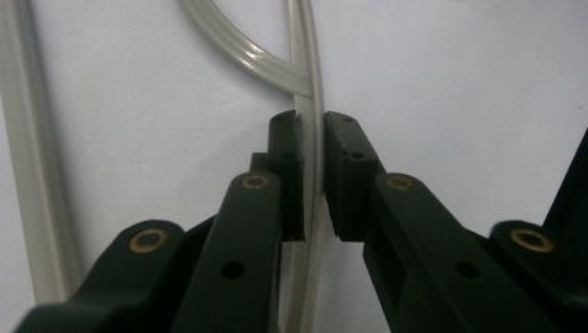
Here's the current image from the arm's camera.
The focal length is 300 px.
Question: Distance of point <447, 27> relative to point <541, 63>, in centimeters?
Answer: about 4.3 cm

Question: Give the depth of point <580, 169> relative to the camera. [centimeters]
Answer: about 12.5 cm

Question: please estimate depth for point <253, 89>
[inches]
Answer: about 4.1 in

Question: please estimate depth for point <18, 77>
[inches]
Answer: about 3.4 in

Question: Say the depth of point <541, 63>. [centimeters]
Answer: about 12.3 cm

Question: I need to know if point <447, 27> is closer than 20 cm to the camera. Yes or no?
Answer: yes

